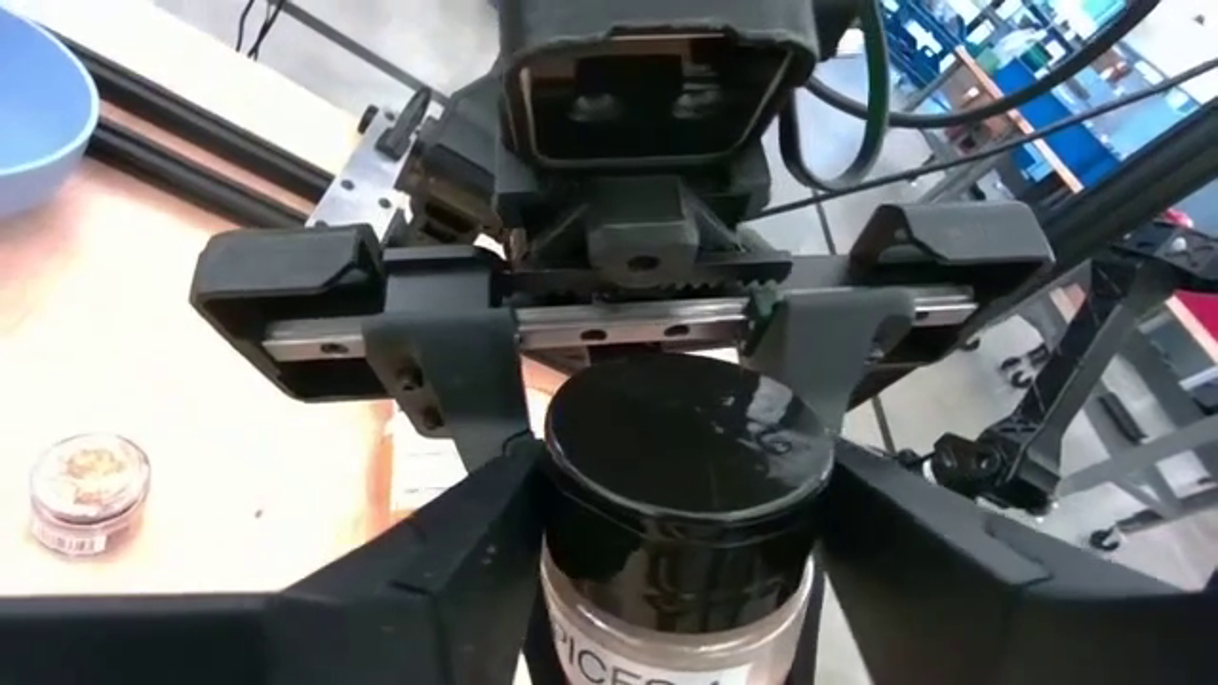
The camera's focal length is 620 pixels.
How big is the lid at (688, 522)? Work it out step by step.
True size ≈ 4.6 cm
Endpoints: (688, 356), (688, 632)
Apparent size = 632 − 356 = 276 px
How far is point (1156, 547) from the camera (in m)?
3.25
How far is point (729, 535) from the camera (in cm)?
8.0
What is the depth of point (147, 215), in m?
0.40
